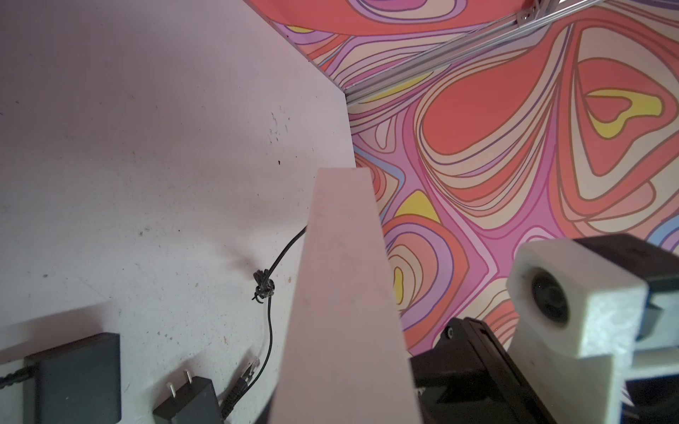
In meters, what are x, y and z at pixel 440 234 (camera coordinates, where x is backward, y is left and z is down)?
(-0.597, -0.246, 0.062)

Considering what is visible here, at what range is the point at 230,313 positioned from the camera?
0.817 feet

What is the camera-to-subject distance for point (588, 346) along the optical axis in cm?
8.0

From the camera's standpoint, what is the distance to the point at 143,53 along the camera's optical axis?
215 mm

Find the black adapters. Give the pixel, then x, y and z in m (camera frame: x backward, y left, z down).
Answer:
(73, 375), at (-0.133, 0.150, 0.087)

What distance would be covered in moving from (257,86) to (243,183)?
14.5 cm

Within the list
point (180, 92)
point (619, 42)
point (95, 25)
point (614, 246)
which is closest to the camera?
point (614, 246)

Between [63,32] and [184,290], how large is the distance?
0.200 meters

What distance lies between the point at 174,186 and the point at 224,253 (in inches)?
3.11

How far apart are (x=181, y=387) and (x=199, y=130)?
224 mm

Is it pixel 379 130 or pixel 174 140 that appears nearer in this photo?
pixel 174 140

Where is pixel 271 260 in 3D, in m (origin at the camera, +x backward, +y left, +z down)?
(-0.312, 0.092, 0.064)

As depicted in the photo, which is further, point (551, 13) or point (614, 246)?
point (551, 13)

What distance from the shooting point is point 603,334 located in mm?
79

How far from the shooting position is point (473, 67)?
565 mm

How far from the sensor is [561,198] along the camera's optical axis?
0.490 meters

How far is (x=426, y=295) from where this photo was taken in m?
0.613

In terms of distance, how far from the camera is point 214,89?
0.276 metres
